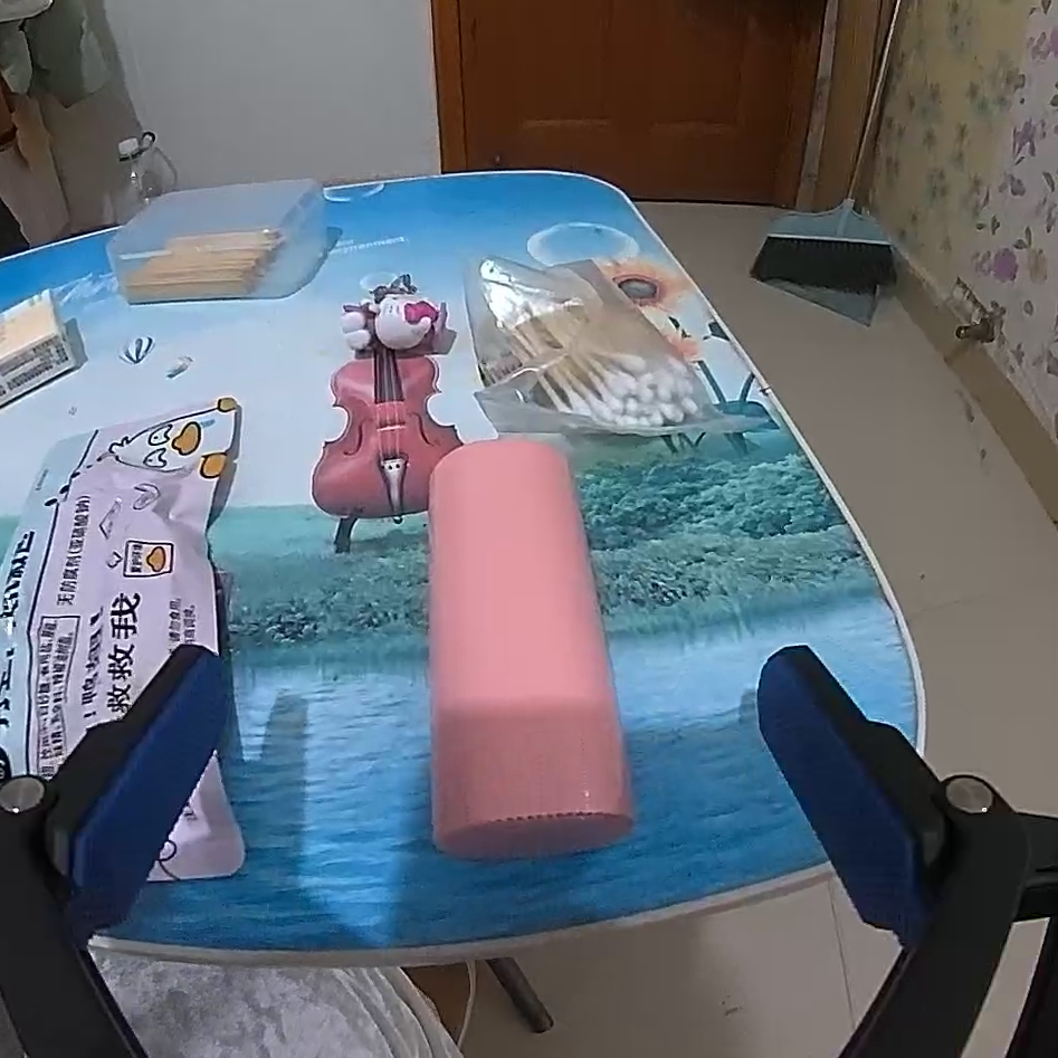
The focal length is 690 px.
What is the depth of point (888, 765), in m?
0.070
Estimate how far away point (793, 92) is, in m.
1.358
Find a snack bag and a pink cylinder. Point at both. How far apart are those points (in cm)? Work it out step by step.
Snack bag: pixel (108, 578), depth ≈ 14.9 cm
Pink cylinder: pixel (524, 720), depth ≈ 10.7 cm
Offset across the image ≈ 10.1 cm
Depth offset = 14.9 - 10.7 = 4.2 cm
Total distance = sqrt(offset across the image^2 + depth offset^2) = sqrt(10.1^2 + 4.2^2) = 10.9 cm
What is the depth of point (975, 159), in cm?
94.1
